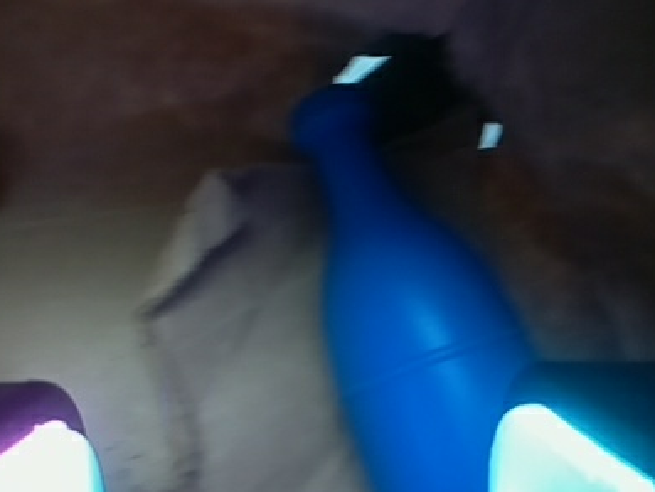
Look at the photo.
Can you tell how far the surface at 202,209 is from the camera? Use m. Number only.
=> 0.103
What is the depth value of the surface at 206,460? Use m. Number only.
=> 0.102
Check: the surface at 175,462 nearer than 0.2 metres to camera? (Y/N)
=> Y
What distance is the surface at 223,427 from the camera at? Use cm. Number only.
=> 10.5
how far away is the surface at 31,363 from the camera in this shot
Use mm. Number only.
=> 101
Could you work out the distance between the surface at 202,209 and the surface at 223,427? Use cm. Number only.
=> 4.1
